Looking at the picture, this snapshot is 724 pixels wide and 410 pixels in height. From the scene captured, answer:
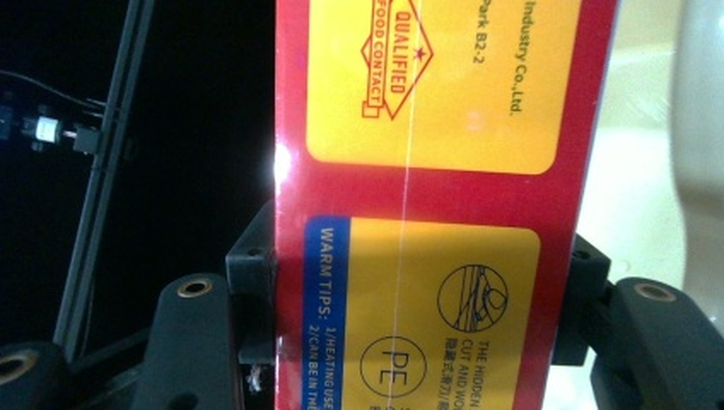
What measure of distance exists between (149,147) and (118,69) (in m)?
0.15

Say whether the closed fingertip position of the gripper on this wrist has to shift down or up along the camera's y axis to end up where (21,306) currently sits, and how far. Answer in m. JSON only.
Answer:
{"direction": "down", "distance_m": 0.182}

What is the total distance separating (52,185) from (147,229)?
175mm

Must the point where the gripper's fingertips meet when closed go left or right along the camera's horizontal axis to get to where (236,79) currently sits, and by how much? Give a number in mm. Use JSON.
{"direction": "left", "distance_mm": 275}

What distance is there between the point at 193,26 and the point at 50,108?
29.6cm

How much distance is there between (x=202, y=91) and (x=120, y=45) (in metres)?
0.16

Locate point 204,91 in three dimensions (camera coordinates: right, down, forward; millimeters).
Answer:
(-323, -232, 759)

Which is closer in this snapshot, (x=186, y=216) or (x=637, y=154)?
(x=637, y=154)

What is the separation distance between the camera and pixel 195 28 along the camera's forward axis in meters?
0.73

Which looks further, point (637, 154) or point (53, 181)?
point (53, 181)

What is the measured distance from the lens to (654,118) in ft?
0.83

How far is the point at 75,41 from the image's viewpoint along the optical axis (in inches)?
25.97

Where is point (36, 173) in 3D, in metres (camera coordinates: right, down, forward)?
(-0.583, -0.056, 0.662)

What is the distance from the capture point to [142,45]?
0.69 metres

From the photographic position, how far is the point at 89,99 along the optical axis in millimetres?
681

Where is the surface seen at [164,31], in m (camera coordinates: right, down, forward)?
(-0.376, -0.331, 0.705)

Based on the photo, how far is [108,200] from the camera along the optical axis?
703mm

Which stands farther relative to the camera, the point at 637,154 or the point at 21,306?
the point at 21,306

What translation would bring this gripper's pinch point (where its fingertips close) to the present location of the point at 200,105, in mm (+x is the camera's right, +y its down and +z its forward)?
(-339, -211, 647)

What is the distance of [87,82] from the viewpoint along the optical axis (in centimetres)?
67.6

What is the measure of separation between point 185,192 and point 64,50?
31.8 centimetres

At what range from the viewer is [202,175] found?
2.567ft

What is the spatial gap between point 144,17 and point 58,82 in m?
0.19

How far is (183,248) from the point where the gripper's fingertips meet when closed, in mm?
781

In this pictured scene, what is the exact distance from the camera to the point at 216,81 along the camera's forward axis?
2.518 ft
